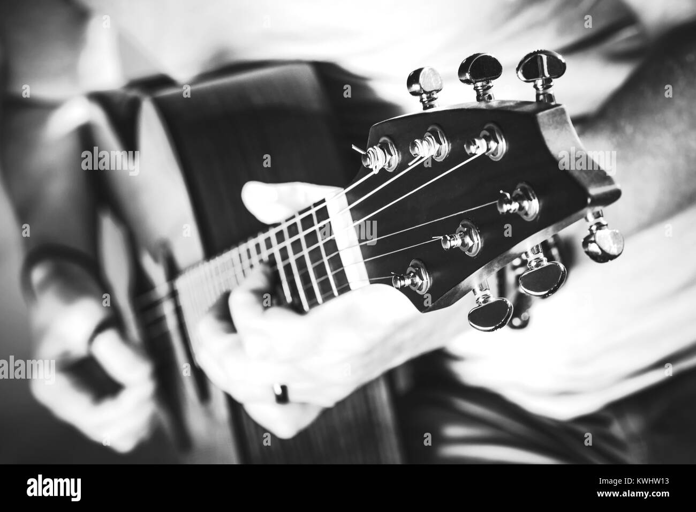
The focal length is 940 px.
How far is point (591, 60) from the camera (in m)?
0.712
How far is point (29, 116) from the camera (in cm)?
82.7
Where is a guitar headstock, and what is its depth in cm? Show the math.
Location: (478, 191)
Endpoints: (368, 272), (570, 122)
Size in pixels = √((570 − 368)² + (272 − 122)²) = 252 px
True size ≈ 14.4 cm
Depth = focal length × true size / size in pixels = 940 × 14.4 / 252 = 53.7 cm
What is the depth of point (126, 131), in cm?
80.5
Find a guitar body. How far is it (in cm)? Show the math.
Location: (213, 223)
Endpoints: (194, 83), (269, 462)
Size in pixels = √((269 − 194)² + (462 − 83)²) = 386 px
True size ≈ 32.1 cm
Depth = focal length × true size / size in pixels = 940 × 32.1 / 386 = 78.2 cm
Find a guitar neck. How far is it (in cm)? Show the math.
Location: (289, 260)
Endpoints: (176, 287), (358, 245)
Size in pixels = √((358 − 176)² + (287 − 245)²) = 187 px
True size ≈ 13.8 cm
Depth = focal length × true size / size in pixels = 940 × 13.8 / 187 = 69.4 cm
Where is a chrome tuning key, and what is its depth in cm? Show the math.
Location: (542, 72)
Endpoints: (538, 49), (547, 102)
Size in pixels = √((547 − 538)² + (102 − 49)²) = 54 px
True size ≈ 2.9 cm
Depth = focal length × true size / size in pixels = 940 × 2.9 / 54 = 50.5 cm
